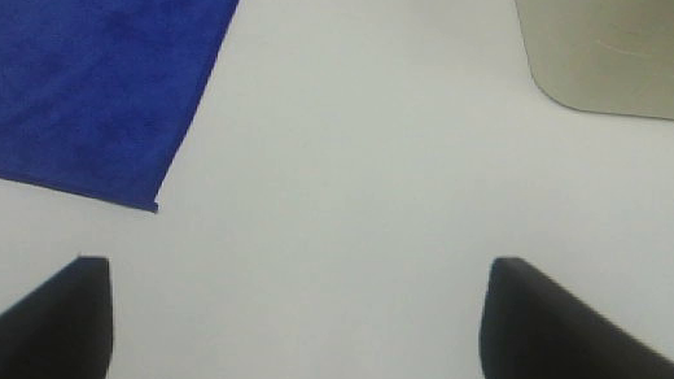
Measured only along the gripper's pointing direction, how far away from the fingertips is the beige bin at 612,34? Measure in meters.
0.237
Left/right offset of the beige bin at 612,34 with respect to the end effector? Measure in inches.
right 6.7
